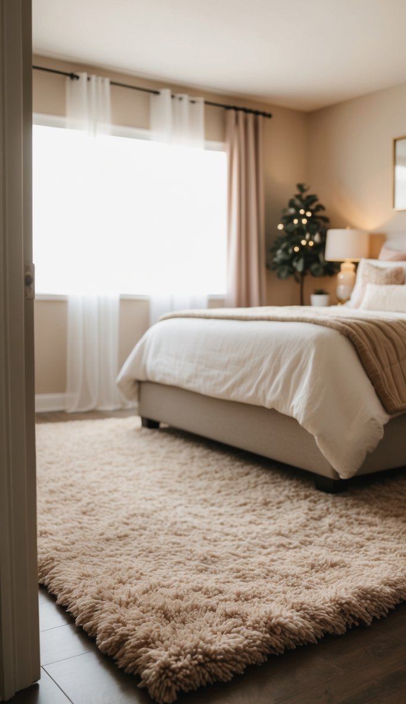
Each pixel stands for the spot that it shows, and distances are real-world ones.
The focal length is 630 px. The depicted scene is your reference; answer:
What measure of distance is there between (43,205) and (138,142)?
1.03 m

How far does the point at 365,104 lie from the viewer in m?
5.60

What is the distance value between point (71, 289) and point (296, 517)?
3.00 m

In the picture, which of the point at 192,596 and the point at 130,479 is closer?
the point at 192,596

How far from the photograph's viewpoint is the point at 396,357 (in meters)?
2.80

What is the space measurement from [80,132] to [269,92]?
5.93ft

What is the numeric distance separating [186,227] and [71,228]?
103 centimetres

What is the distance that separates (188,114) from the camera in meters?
5.31

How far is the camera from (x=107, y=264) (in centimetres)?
495

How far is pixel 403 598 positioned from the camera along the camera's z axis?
180cm

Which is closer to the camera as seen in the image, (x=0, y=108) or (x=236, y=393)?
(x=0, y=108)

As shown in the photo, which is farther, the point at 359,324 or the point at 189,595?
the point at 359,324

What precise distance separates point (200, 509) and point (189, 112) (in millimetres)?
3913

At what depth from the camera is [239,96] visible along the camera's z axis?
566 cm

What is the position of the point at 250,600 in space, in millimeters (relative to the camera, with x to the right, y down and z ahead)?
(129, 672, 1716)

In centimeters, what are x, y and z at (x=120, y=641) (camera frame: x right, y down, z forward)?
(-20, 70, 153)

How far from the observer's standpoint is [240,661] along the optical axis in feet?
4.81

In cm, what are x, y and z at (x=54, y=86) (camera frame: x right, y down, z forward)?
(-112, -201, 470)

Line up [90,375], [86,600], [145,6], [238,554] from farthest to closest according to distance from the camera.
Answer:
1. [90,375]
2. [145,6]
3. [238,554]
4. [86,600]

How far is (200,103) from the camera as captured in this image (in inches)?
210

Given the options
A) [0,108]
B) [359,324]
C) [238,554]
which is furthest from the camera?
[359,324]

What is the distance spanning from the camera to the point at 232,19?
4.01 meters

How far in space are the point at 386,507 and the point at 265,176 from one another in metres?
4.23
